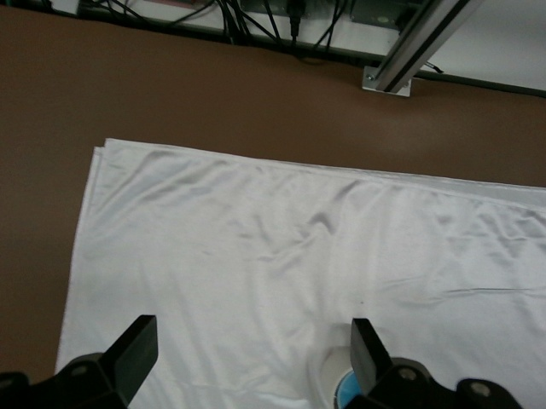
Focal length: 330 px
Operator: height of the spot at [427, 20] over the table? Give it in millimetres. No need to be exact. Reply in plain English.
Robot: Measured up from the table, the spot at [427, 20] is at 176 mm.
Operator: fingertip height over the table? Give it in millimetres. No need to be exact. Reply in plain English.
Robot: To bring its tips level with the table, the hand must descend 338 mm.
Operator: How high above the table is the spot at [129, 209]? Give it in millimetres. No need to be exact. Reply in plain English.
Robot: Measured up from the table, the spot at [129, 209] is at 0 mm.
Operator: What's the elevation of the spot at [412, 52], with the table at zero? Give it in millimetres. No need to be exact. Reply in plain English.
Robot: Relative to the table, the height of the spot at [412, 52] is 119 mm.
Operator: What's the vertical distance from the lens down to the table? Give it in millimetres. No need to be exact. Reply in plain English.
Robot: The camera is 509 mm above the table.
